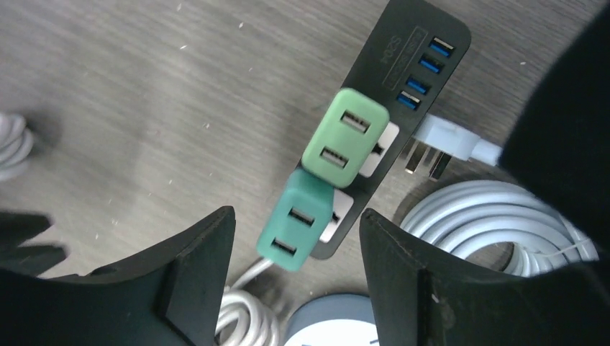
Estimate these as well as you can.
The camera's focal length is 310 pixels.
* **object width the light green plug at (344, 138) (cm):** 2.5
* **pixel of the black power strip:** (421, 80)
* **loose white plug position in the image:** (446, 140)
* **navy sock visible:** false
